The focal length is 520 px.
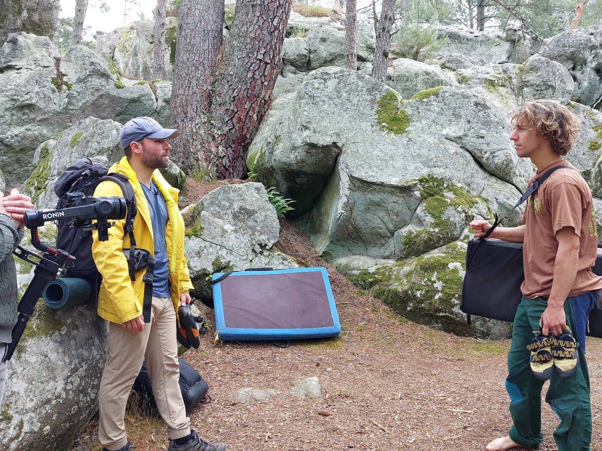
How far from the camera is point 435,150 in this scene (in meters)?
7.49

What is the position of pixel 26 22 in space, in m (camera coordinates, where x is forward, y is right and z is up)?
(10.54, -5.46, 4.05)

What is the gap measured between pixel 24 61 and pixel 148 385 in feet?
26.0

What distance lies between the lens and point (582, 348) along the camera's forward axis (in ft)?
10.5

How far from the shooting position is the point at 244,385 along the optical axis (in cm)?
484

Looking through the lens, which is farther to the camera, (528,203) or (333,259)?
(333,259)

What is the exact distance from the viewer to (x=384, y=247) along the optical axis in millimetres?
7467

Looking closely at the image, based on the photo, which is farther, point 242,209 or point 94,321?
point 242,209

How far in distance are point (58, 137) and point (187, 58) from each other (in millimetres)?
2549

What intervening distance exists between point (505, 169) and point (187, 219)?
4.58m

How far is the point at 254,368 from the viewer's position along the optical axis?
5250mm

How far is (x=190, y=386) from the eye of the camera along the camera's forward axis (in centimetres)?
424

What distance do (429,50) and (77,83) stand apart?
10.6 m

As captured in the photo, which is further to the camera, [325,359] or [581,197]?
[325,359]

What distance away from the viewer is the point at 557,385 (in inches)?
125

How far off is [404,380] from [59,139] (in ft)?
19.6

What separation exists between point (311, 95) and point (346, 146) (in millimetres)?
971

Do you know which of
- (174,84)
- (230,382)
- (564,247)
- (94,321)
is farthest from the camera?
(174,84)

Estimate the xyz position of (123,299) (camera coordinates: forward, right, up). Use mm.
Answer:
(3183, -1067, -444)

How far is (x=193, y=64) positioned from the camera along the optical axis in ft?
30.1

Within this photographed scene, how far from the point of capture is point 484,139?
7592 mm

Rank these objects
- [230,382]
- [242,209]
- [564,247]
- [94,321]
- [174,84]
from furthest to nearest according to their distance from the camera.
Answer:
[174,84] → [242,209] → [230,382] → [94,321] → [564,247]

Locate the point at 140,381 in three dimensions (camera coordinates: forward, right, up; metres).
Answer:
(4.10, -1.24, -1.21)
